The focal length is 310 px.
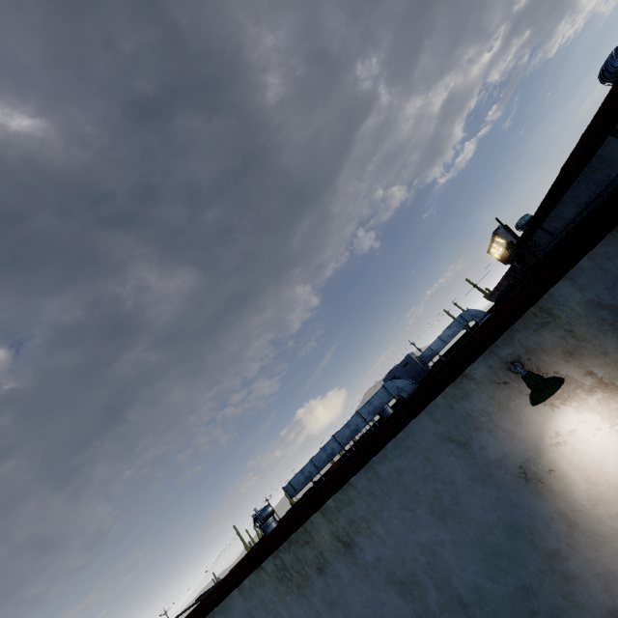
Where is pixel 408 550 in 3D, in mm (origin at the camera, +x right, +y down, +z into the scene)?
(1461, 3535, 4516)

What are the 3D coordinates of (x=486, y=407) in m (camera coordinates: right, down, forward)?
(2.40, 1.34, 4.18)

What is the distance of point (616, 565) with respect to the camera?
11.6 feet

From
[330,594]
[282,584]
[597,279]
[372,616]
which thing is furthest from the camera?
[282,584]

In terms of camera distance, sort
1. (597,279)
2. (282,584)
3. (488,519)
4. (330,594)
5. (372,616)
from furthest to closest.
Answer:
(282,584), (330,594), (372,616), (488,519), (597,279)

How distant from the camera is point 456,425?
4.33 metres

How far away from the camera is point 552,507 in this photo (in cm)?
381

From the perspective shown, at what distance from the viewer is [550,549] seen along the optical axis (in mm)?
3797

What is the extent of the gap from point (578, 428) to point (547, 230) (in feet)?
18.6

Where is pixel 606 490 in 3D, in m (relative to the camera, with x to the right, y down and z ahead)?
(3.47, 2.11, 3.60)

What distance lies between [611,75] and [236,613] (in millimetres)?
10750

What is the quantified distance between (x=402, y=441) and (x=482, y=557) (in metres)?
1.68

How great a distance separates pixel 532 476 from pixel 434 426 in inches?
48.8

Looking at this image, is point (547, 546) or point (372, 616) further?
point (372, 616)

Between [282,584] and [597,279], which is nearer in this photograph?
[597,279]

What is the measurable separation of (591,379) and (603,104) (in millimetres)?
3232

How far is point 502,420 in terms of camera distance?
13.4 feet

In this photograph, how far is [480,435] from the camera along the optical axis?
13.8ft

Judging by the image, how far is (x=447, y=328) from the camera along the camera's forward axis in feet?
35.1

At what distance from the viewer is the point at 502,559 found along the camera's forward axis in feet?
13.1

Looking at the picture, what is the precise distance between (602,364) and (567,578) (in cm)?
261

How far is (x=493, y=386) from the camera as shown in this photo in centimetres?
416
